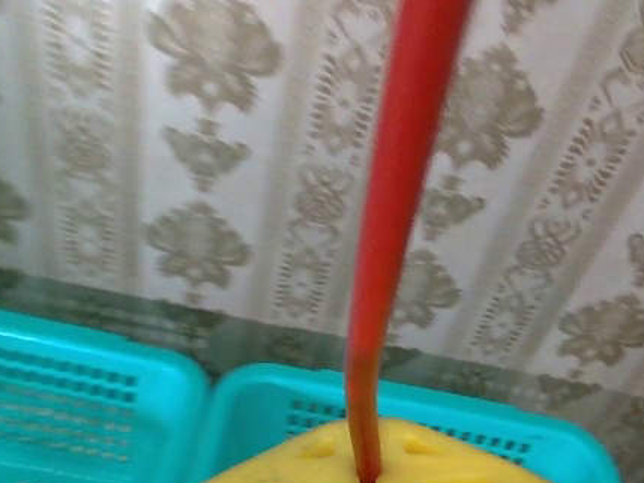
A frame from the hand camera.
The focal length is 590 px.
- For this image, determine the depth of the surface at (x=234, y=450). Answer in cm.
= 36.9
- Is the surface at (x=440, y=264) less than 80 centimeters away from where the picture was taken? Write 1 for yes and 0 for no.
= 1
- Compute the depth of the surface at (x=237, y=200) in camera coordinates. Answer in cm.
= 35.8
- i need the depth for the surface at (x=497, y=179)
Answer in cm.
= 33.0
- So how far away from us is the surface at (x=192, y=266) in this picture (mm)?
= 395
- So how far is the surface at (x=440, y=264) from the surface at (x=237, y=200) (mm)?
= 134
